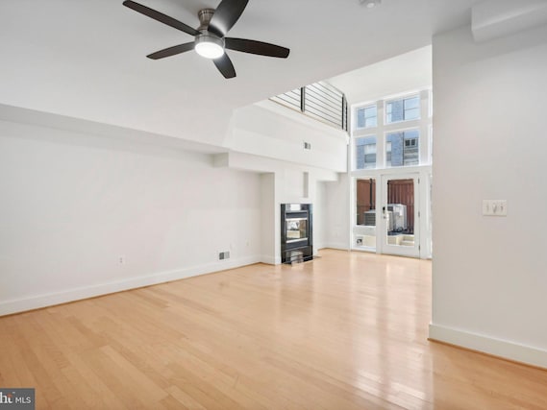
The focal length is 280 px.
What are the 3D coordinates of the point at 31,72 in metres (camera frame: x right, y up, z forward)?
(-2.35, 1.29, 2.75)

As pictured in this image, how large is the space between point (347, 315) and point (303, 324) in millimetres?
569

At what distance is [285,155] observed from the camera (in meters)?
5.65

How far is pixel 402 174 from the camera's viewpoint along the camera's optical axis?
22.1ft

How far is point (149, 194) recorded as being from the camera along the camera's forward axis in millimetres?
4447

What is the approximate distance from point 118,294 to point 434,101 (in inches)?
179

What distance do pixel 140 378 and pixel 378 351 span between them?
1.87 meters

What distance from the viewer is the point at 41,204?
349 centimetres

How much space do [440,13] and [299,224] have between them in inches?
184

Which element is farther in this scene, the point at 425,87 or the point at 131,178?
the point at 425,87

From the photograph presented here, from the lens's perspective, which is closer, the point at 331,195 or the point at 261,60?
the point at 261,60

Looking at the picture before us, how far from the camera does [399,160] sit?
6.83 meters

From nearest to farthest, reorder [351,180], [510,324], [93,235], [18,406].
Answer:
[18,406]
[510,324]
[93,235]
[351,180]

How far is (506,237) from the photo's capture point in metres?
2.24

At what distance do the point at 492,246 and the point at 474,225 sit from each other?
8.2 inches

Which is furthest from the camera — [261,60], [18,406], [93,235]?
[93,235]

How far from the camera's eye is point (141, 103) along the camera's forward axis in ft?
11.5

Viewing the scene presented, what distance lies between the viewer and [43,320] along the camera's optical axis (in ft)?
10.2

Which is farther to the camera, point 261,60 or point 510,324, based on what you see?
point 261,60

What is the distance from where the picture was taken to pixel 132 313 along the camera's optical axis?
328 centimetres

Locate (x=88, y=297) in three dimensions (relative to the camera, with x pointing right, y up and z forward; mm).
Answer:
(-2512, -1257, 3840)

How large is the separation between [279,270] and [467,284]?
3.43 metres

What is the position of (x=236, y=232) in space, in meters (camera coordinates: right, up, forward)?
(-0.75, -0.57, 5.74)
